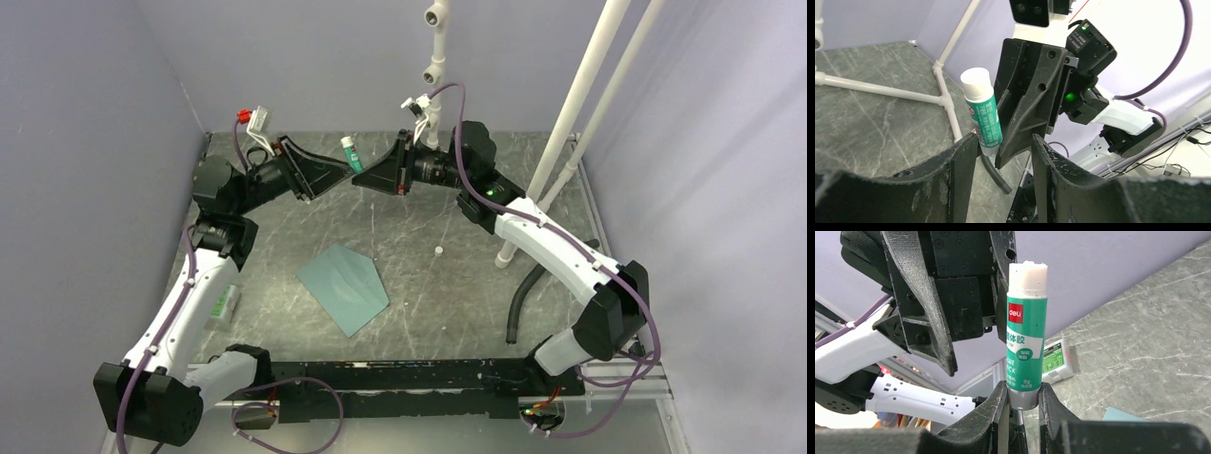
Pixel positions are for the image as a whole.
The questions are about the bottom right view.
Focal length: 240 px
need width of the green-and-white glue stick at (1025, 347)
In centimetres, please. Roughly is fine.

Looks like 2 cm.

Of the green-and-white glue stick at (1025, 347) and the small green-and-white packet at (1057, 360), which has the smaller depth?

The green-and-white glue stick sits closer.

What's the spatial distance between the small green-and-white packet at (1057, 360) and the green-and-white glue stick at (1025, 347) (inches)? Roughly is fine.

Just about 20 in.

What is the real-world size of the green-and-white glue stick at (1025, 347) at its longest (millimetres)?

Probably 74 mm.

